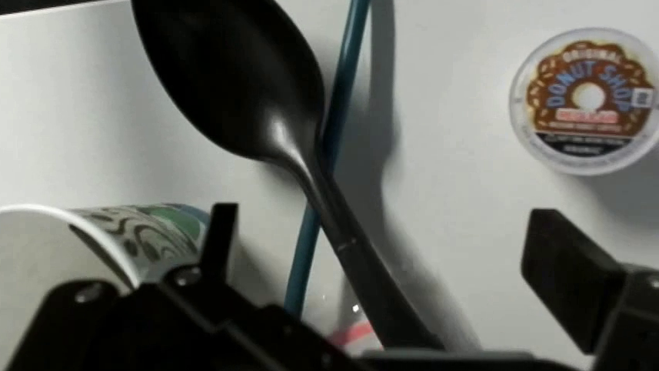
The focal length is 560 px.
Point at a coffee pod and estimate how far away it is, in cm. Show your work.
Pixel: (587, 88)
Edges: (588, 28), (588, 175)
Size in the image = 175 - 28 = 147 px
Actual size: about 5.0 cm
Distance from the camera = focal length * actual size / size in the image = 560 * 5.0 / 147 = 19.0 cm
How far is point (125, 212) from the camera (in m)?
0.222
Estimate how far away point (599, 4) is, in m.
0.231
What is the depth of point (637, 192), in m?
0.232
